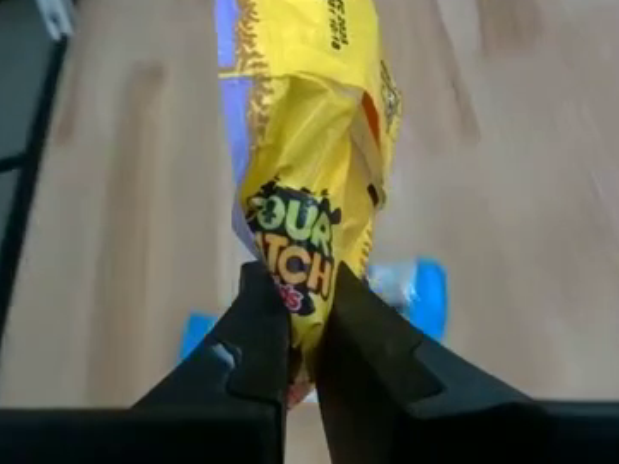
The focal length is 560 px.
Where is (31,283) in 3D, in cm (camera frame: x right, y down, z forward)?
(-16.4, 3.1, 31.8)

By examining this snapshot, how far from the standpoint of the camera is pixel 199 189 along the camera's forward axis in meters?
0.30

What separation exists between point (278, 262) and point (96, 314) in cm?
23.7

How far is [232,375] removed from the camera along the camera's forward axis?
2.53 inches

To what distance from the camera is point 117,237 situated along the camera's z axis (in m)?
0.31

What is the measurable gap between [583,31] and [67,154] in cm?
30.9

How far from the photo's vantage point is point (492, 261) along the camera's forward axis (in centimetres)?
23.0

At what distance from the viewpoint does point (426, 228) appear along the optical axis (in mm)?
247

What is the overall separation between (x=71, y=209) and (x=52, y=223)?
0.050 feet

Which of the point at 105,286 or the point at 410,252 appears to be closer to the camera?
the point at 410,252

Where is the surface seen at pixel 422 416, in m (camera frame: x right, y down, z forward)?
(0.011, 0.019, 0.059)

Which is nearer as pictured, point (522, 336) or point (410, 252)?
point (522, 336)

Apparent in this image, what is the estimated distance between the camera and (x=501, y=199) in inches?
9.46

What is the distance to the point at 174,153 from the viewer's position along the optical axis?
1.065ft

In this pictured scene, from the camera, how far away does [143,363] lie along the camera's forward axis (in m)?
0.27

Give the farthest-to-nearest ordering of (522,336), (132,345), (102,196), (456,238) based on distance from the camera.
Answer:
(102,196) > (132,345) > (456,238) > (522,336)

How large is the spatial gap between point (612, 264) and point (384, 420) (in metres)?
0.18
